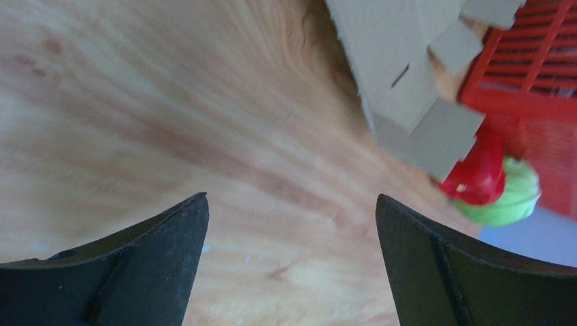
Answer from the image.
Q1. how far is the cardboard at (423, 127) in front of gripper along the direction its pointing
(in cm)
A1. about 13.3 cm

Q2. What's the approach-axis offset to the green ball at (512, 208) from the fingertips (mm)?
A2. about 104 mm

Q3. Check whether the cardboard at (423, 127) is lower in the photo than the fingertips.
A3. no

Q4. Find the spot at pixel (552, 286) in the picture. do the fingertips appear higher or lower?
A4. higher

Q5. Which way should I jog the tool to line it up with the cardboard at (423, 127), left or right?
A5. right

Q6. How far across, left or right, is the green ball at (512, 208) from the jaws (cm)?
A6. 27.0 cm to the right

